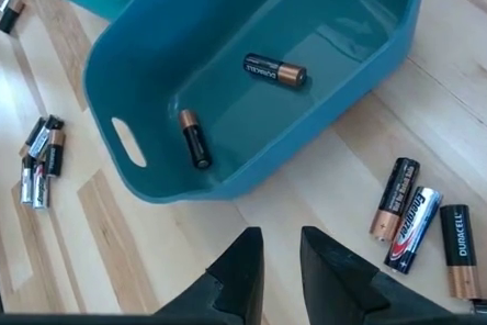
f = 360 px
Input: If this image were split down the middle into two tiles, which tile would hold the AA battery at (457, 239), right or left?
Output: right
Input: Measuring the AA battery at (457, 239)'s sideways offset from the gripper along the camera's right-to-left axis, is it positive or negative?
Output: negative
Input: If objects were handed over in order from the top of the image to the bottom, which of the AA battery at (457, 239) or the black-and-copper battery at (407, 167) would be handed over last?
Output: the AA battery
